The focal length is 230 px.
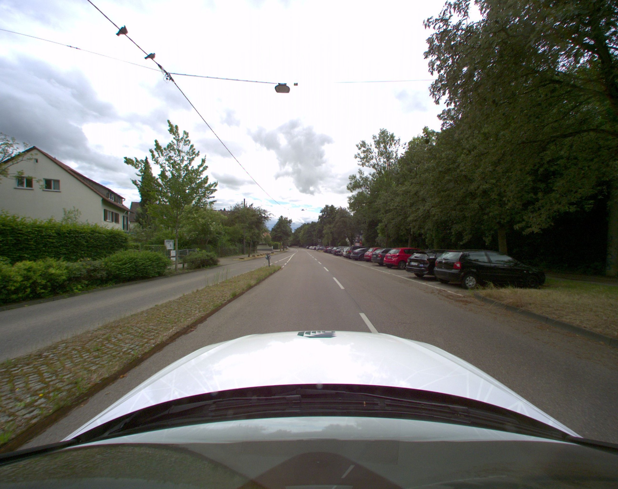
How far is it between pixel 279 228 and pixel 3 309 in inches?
2233

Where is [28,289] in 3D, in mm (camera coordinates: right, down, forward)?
(-7920, 1264, 6423)

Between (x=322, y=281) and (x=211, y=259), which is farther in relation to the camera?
(x=211, y=259)

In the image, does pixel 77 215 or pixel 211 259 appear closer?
pixel 211 259

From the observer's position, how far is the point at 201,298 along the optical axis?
6.34 meters

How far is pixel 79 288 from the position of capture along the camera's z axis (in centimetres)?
755

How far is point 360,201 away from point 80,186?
107ft

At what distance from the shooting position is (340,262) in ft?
71.9

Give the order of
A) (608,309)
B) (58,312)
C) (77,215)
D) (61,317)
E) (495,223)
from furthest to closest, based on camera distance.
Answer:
(77,215)
(495,223)
(58,312)
(61,317)
(608,309)

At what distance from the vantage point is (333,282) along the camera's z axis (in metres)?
9.51

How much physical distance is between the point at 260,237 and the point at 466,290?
1721 inches

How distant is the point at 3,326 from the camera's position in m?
4.67

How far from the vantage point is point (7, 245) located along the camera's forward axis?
8706mm

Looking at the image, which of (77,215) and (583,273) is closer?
(583,273)

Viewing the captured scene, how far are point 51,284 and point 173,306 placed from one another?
4477 mm

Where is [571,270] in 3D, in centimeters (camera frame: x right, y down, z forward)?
(1483, 153, 1328)

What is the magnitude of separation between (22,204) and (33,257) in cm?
2445

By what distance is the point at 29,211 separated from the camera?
2449cm

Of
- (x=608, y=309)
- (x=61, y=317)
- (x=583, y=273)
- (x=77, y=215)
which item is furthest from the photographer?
(x=77, y=215)

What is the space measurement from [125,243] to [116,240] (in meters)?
0.66

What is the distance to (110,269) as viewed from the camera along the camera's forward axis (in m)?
8.86

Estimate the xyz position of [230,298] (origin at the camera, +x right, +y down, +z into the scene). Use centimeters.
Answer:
(-228, 151, 637)

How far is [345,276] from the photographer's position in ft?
38.0
